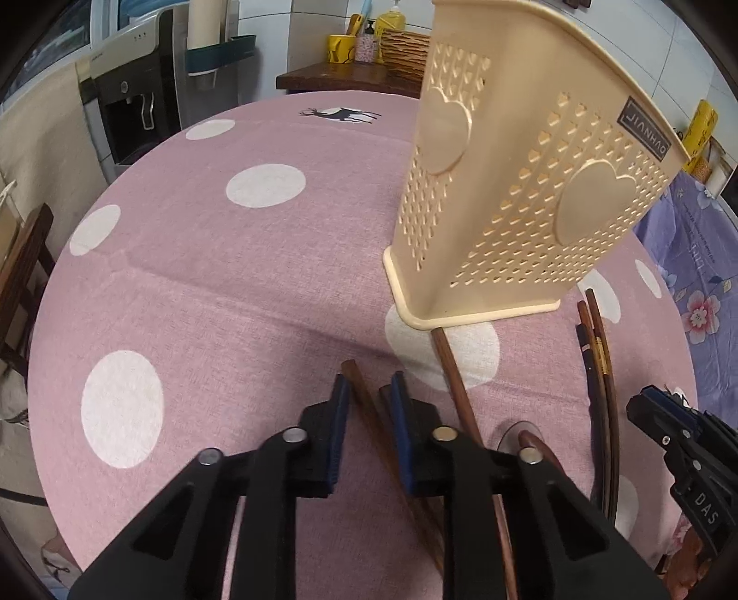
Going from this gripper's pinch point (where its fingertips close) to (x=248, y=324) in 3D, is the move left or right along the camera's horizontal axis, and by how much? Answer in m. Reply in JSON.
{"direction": "left", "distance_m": 0.065}

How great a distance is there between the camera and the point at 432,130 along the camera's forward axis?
0.093 meters

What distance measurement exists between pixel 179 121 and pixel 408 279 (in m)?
0.683

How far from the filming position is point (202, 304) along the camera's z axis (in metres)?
0.146

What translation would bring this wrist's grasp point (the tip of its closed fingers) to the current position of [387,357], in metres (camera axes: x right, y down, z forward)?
(0.010, -0.011, 0.014)

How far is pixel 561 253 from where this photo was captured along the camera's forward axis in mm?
119

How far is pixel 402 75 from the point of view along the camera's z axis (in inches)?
20.15

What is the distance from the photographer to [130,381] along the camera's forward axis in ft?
0.370

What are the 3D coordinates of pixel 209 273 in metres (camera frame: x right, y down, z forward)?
(-0.101, -0.023, 0.157)

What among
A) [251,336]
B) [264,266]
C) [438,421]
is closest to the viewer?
[438,421]

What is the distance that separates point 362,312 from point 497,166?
10.6 centimetres

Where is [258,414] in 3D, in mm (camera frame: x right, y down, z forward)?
(-52, 49, 120)

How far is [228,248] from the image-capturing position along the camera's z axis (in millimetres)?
170

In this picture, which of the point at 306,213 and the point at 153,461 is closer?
the point at 153,461

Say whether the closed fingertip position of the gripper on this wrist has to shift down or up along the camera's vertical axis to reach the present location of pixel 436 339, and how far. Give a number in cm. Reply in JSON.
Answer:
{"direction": "up", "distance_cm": 1.9}

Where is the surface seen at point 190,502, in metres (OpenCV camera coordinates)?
(-0.048, 0.051, 0.051)

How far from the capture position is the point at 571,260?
12.9 centimetres

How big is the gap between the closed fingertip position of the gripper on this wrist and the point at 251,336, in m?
0.066

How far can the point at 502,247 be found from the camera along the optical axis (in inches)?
4.32

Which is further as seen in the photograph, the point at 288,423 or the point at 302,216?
the point at 302,216

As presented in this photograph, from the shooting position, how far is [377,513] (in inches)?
4.04

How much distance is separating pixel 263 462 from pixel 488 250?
0.114 m

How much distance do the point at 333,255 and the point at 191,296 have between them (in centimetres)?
9.4

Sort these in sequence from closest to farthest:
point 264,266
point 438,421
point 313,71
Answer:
point 438,421 → point 264,266 → point 313,71

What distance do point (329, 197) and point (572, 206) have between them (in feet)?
0.571

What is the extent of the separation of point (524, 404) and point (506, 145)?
0.135 metres

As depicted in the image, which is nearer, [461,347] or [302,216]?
[461,347]
